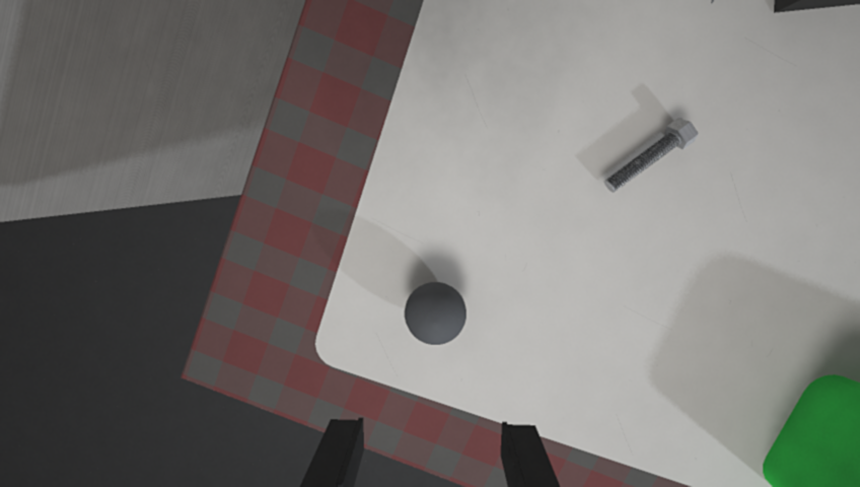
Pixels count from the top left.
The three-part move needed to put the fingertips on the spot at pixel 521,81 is 2.1 inches to the right, 5.9 inches up and 5.5 inches forward.
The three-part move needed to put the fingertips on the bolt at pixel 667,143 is 5.6 inches to the right, 4.4 inches up and 5.1 inches forward.
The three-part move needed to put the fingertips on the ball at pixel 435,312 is 0.0 inches to the right, 0.4 inches up and 4.1 inches forward.
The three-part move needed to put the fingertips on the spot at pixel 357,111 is 2.0 inches to the left, 5.2 inches up and 5.5 inches forward.
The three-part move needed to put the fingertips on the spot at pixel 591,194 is 4.0 inches to the right, 3.1 inches up and 5.5 inches forward.
